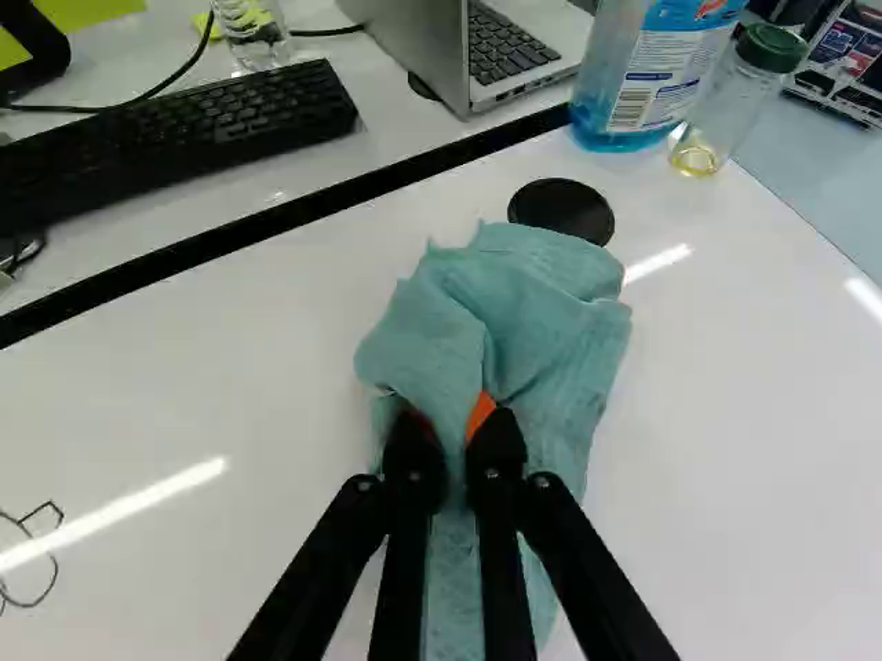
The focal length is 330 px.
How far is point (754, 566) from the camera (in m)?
0.18
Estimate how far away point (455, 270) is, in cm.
16.2
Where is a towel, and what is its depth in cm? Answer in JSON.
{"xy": [531, 324], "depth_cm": 15.9}
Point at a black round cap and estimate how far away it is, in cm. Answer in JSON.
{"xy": [561, 208], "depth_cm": 28.6}
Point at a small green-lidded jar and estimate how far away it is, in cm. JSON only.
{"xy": [737, 95], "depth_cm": 24.2}
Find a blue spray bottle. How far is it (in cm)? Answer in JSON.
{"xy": [655, 68], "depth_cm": 24.7}
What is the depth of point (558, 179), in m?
0.30
